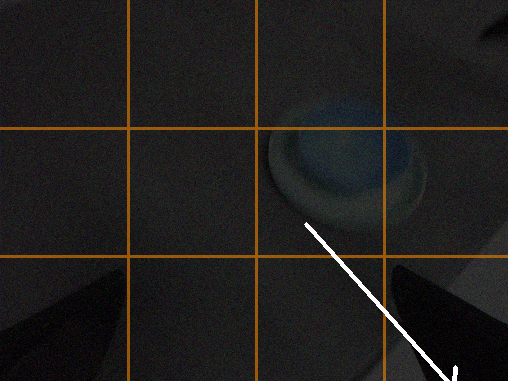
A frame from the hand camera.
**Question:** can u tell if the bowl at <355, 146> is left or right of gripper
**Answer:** Right.

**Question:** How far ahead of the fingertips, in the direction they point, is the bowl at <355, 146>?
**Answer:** ~36.3cm.

